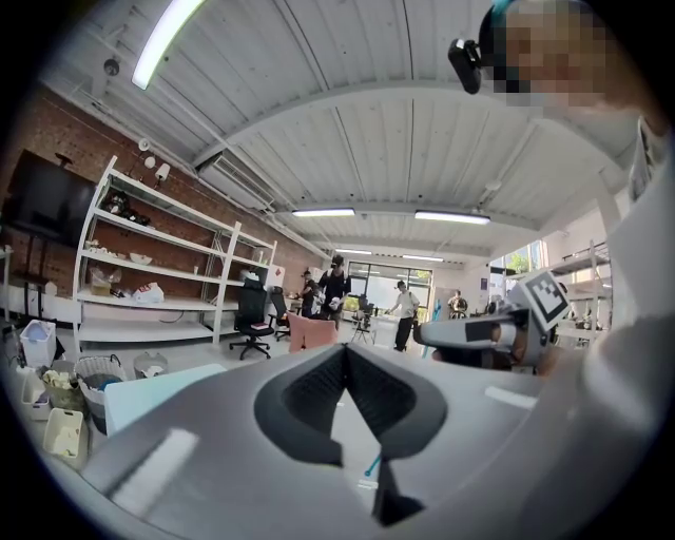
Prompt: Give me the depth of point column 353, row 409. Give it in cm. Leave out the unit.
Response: 148.2

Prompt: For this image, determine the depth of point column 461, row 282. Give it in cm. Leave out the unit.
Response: 456.1

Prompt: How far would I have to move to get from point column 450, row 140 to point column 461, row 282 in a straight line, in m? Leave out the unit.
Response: 4.832

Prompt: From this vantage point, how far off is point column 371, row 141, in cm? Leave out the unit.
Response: 147.3

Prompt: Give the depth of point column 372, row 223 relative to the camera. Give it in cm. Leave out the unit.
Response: 349.7

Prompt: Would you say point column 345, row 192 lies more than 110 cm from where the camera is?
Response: yes

